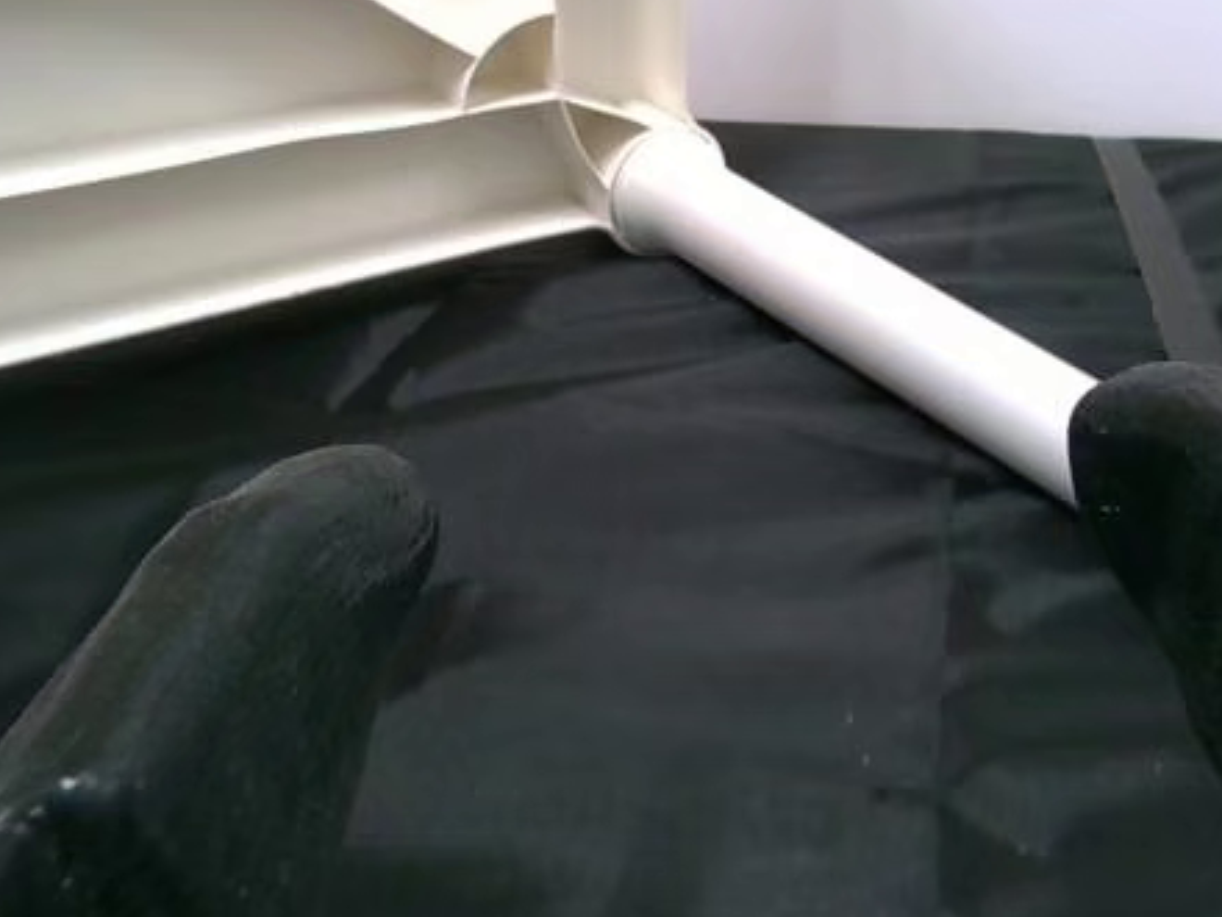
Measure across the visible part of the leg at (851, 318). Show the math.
Actual size ≈ 3.4 cm
Edges: (831, 354), (886, 260)
Size in pixels = √((886 - 831)² + (354 - 260)²) = 109 px
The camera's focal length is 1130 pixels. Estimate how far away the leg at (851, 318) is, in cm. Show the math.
Distance = focal length · actual size / size in pixels = 1130 · 3.4 / 109 = 35.2 cm
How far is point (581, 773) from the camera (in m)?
0.23
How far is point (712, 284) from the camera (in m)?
0.41
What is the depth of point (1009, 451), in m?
0.30
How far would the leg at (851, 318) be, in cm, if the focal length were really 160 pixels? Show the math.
Distance = focal length · actual size / size in pixels = 160 · 3.4 / 109 = 5.0 cm
